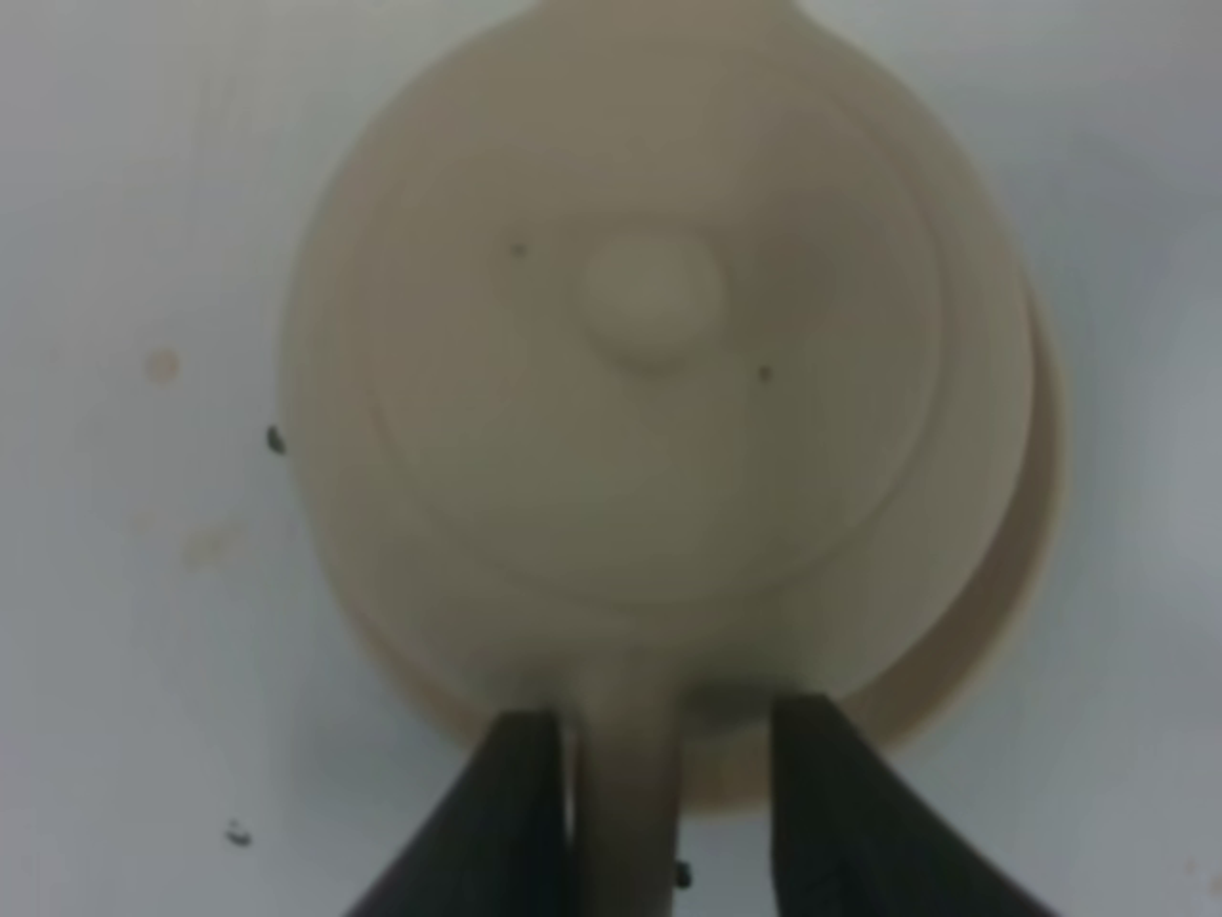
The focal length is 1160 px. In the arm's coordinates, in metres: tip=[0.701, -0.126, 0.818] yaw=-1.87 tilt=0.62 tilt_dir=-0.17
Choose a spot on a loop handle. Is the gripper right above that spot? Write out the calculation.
Loop handle: at (631, 767)
Where the gripper would land: (640, 748)
Offset right in the image ~ -0.002 m
Offset up in the image ~ -0.002 m
Image right, in the arm's axes = (cos(yaw), sin(yaw)) = (cos(-1.87), sin(-1.87)) = (-0.295, -0.956)
Image up, in the arm's axes = (-sin(yaw), cos(yaw)) = (0.956, -0.295)
Move = offset right * image right + offset up * image up = -0.002 * (-0.295, -0.956) + (-0.002) * (0.956, -0.295) = (-0.001, 0.003) m
New position = tip + move = (0.701, -0.126) + (-0.001, 0.003) = (0.700, -0.123) m
Length of the move = sqrt((-0.001)**2 + 0.003**2) = 0.003 m
Lined up (within 0.02 m)? 0.003 < 0.02, so yes
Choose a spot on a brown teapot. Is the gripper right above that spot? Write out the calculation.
Brown teapot: at (659, 335)
Where the gripper would land: (640, 748)
Offset right in the image ~ 0.002 m
Offset up in the image ~ 0.045 m
Image right, in the arm's axes = (cos(yaw), sin(yaw)) = (cos(-1.87), sin(-1.87)) = (-0.295, -0.956)
Image up, in the arm's axes = (-sin(yaw), cos(yaw)) = (0.956, -0.295)
Move = offset right * image right + offset up * image up = 0.002 * (-0.295, -0.956) + 0.045 * (0.956, -0.295) = (0.042, -0.015) m
New position = tip + move = (0.701, -0.126) + (0.042, -0.015) = (0.743, -0.141) m
Length of the move = sqrt(0.042**2 + (-0.015)**2) = 0.045 m
Lined up (within 0.02 m)? 0.045 >= 0.02, so no
